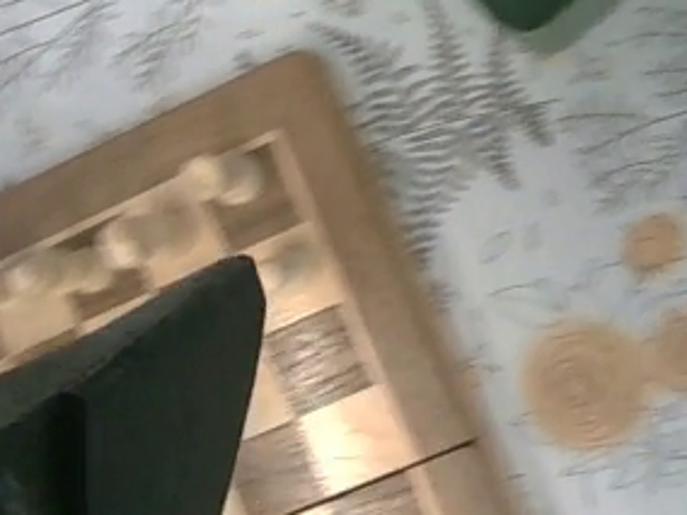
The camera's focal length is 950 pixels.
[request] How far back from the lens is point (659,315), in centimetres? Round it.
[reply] 32
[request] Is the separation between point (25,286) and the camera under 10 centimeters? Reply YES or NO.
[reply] NO
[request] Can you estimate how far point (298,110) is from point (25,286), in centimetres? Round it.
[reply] 10
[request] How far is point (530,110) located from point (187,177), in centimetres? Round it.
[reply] 12
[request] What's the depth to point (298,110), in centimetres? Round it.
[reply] 33
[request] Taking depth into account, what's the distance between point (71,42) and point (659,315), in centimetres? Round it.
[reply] 24
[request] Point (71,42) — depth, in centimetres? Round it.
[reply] 38
